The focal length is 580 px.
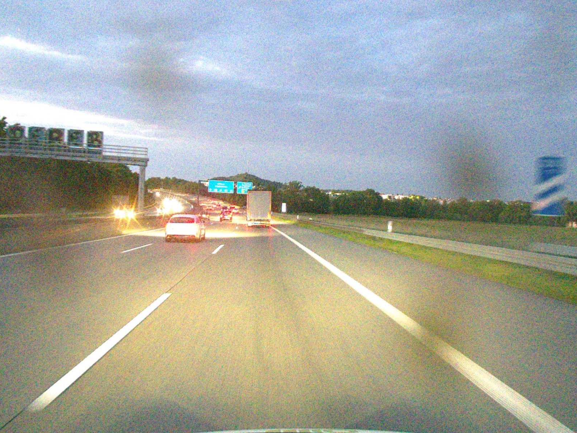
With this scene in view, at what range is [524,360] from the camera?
6.23m

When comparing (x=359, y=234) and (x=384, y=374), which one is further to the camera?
(x=359, y=234)

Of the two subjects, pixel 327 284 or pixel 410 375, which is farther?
pixel 327 284

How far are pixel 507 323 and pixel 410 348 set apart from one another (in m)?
2.49

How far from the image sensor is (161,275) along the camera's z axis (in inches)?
554

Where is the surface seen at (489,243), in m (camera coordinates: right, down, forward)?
(6.64, 0.86, 19.38)

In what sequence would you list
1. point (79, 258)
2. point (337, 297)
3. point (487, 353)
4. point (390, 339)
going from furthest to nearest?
point (79, 258)
point (337, 297)
point (390, 339)
point (487, 353)

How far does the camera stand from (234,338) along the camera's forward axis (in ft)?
23.6

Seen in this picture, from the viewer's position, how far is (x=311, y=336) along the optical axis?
7.37 m

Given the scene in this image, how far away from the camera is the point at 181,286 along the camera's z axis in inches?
480

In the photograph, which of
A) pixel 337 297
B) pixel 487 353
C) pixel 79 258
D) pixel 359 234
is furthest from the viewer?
pixel 359 234

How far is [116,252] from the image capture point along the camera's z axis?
72.2 feet

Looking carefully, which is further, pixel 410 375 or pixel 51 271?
pixel 51 271

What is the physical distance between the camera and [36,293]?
424 inches

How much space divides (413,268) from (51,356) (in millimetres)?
12453

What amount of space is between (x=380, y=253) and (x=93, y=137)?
140ft

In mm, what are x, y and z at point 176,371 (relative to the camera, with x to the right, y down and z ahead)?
(-1091, 1428, 5647)

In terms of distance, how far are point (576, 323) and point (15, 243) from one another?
66.9 ft

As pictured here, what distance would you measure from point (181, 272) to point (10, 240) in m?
10.6

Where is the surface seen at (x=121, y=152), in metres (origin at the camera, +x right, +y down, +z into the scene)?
(-16.33, -5.98, 56.81)

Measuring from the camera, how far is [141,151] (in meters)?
57.6

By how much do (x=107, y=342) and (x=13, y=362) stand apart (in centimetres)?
114

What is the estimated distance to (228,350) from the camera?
653cm
